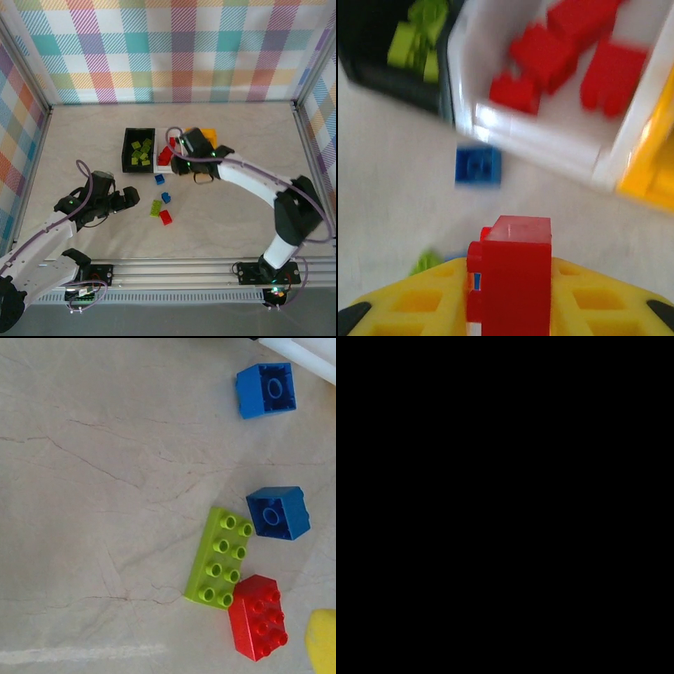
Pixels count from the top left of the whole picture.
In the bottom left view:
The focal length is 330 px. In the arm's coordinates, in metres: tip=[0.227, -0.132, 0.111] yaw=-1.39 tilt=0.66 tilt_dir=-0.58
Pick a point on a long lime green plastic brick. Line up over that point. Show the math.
Long lime green plastic brick: pixel (219, 557)
Spot straight below the gripper: (59, 571)
Error right in the picture ~ 0.102 m
Error up in the picture ~ 0.001 m
Picture right, in the arm's axes = (cos(yaw), sin(yaw)) = (cos(-1.39), sin(-1.39)) = (0.180, -0.984)
Picture up, in the arm's axes = (-sin(yaw), cos(yaw)) = (0.984, 0.180)
Move = error right * picture right + error up * picture up = 0.102 * (0.180, -0.984) + 0.001 * (0.984, 0.180) = (0.019, -0.100) m
Goal = tip + move = (0.227, -0.132) + (0.019, -0.100) = (0.246, -0.232) m
Distance to move = sqrt(0.019**2 + (-0.100)**2) = 0.102 m
Lined up already (within 0.02 m)? 0.102 >= 0.02, so no
